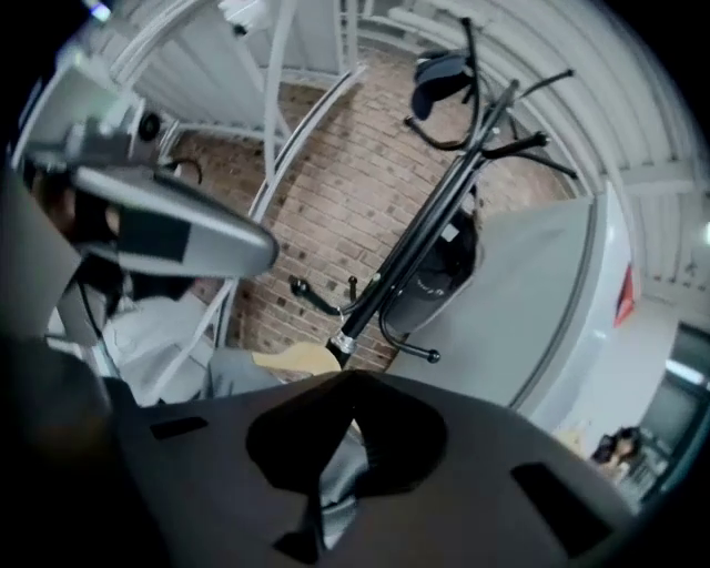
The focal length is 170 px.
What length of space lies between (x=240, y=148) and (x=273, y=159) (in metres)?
0.396

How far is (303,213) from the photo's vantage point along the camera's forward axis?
66.2cm

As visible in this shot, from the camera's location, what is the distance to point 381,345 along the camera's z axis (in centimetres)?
76.1

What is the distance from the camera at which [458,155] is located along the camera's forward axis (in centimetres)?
20.1

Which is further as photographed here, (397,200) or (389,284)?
(397,200)

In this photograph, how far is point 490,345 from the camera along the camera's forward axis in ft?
1.040

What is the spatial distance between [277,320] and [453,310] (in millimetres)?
731

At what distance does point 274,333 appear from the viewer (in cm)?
74.5

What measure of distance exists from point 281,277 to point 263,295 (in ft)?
0.416

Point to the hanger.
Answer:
(297, 358)

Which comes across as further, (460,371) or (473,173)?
(460,371)

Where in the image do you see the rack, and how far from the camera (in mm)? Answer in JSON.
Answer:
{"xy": [427, 223], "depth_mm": 228}

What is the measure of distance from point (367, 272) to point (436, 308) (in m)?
0.480

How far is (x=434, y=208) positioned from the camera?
0.225 metres

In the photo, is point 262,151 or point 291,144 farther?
point 262,151

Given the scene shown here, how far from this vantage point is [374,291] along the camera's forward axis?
0.253 m

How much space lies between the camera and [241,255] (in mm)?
73

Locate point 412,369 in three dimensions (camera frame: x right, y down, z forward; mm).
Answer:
(199, 314, 550)

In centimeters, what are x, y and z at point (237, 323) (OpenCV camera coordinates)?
(-60.6, 20.4, 73.5)
